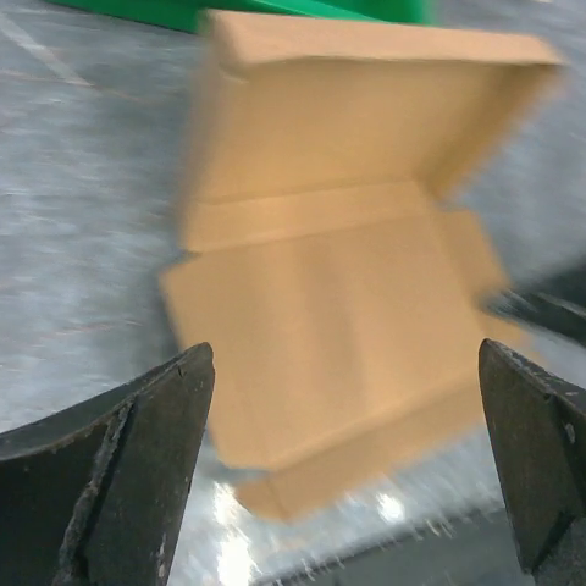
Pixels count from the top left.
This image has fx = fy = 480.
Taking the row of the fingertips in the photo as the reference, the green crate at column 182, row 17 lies above it.
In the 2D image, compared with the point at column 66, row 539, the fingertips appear higher.
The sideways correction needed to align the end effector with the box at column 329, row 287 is 11mm left.
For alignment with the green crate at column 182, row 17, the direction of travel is left.
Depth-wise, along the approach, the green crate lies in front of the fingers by 226mm.
